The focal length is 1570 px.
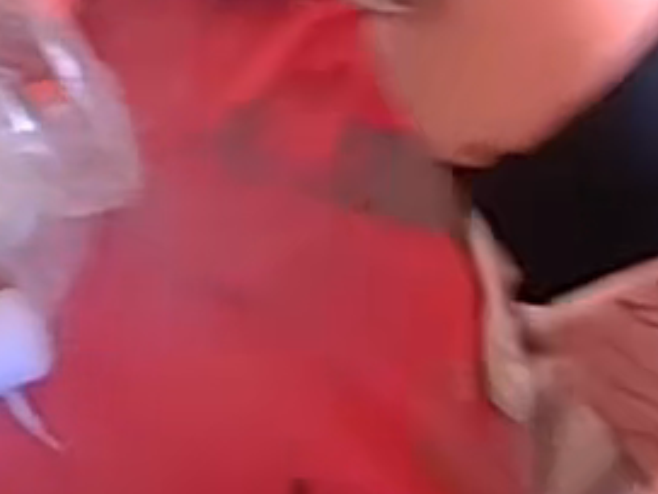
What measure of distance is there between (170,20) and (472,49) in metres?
0.518

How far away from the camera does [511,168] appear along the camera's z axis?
0.313 metres

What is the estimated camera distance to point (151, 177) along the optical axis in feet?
2.668

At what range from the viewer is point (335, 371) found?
2.751ft

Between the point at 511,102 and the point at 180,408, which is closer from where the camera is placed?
the point at 511,102

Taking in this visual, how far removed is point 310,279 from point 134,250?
0.094 m

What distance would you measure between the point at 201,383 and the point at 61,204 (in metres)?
0.157

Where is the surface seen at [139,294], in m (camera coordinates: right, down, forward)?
(-0.100, 0.025, 0.824)

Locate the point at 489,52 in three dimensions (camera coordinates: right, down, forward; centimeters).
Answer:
(3.0, -3.7, 29.5)

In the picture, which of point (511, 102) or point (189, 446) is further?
point (189, 446)

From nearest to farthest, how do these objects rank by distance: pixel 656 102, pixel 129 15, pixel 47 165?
pixel 656 102, pixel 47 165, pixel 129 15

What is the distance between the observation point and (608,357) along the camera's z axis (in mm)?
316

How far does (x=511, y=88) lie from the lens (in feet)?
0.977

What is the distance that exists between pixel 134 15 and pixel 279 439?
23.7cm

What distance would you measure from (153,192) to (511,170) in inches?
20.44

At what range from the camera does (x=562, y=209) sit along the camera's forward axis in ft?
1.028

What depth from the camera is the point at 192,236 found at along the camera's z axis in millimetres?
823

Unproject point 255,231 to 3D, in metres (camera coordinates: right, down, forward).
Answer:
(-0.039, -0.008, 0.825)

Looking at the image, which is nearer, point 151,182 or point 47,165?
point 47,165

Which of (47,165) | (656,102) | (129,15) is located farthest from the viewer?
(129,15)

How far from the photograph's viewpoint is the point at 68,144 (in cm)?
72.6

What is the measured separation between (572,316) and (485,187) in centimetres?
3.2

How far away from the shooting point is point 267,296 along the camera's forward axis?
2.734 ft
